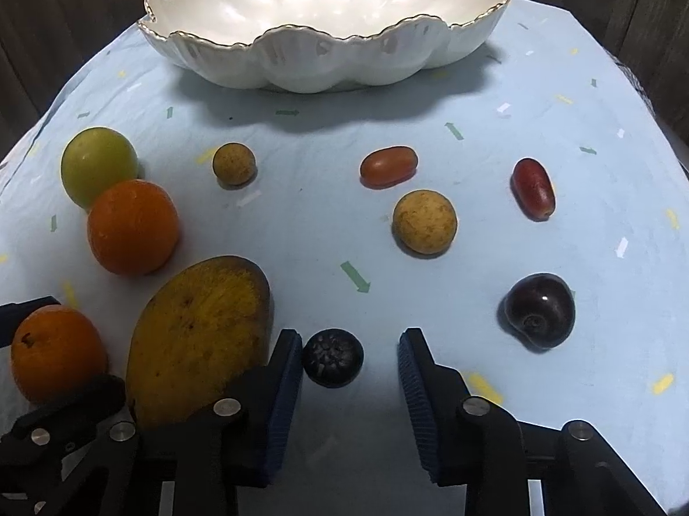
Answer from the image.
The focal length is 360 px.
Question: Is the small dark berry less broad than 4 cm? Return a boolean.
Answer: True

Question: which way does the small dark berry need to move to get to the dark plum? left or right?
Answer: Right

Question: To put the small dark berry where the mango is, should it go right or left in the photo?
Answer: Left

